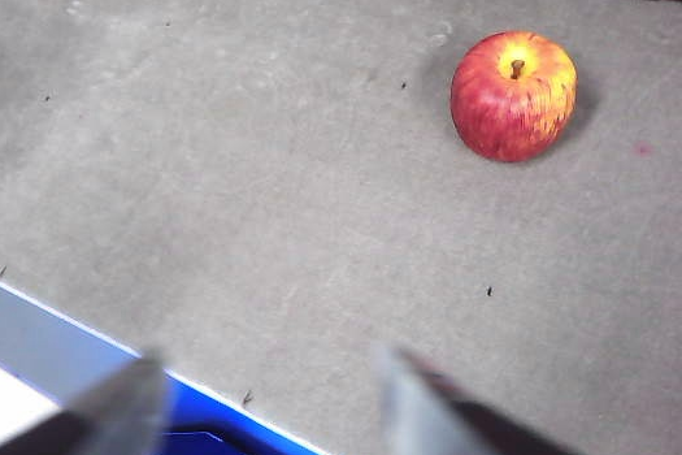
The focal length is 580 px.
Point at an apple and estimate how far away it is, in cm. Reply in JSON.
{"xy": [516, 81], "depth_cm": 33.2}
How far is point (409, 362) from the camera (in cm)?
35.2
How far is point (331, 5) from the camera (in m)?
0.467
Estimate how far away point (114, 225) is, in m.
0.436
